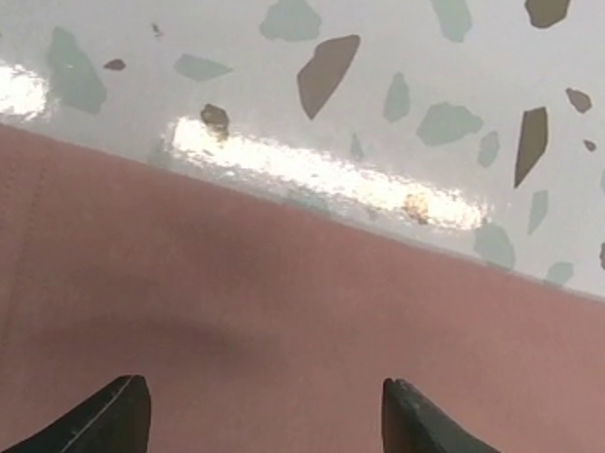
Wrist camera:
Q1. Are the gripper fingertips closer than 0.03 m to the pink cloth at (71, 268)? True or false?
A1. false

